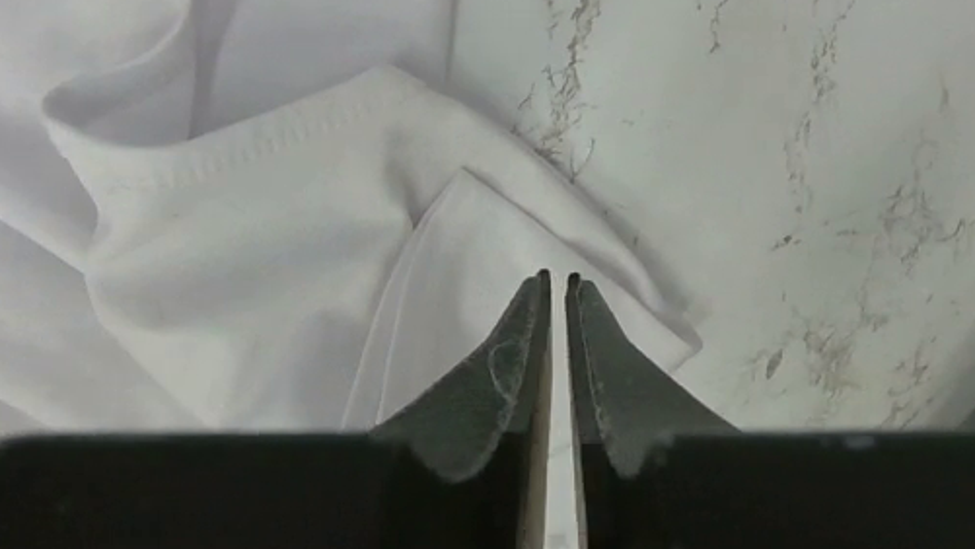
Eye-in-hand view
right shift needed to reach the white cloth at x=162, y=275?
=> no
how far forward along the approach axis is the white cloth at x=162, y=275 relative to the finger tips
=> 4.6 centimetres
